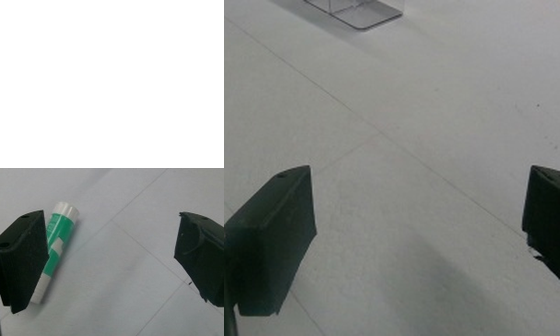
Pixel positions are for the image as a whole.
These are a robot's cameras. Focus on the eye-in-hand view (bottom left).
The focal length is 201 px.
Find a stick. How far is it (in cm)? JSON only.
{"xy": [58, 236], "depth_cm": 18.4}
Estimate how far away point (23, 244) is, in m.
0.083
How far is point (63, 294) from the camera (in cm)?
18.3
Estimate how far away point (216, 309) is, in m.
0.166
